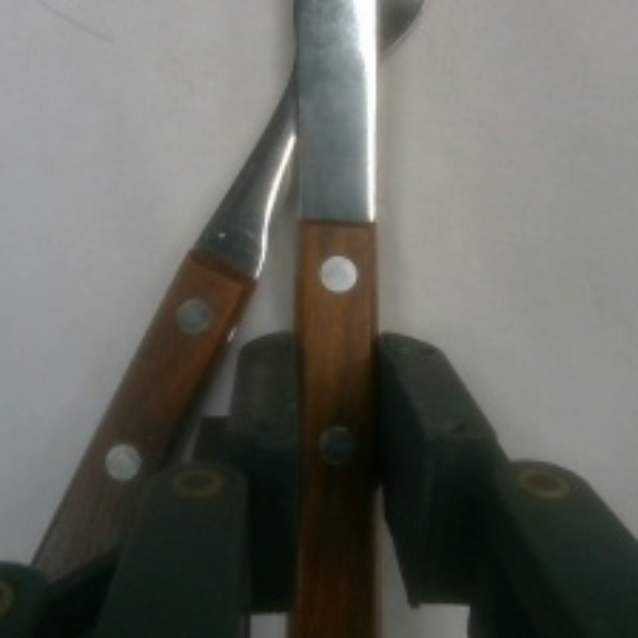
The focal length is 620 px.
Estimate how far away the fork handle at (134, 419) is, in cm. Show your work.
Physical size ~ 1.1 cm
Edges: (109, 407), (175, 440)
Apparent size = sqrt((175 - 109)**2 + (440 - 407)**2) = 74 px
Distance from the camera = focal length * physical size / apparent size = 620 * 1.1 / 74 = 9.2 cm
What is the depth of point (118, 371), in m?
0.113
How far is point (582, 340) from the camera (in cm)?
11.4
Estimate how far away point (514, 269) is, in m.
0.115
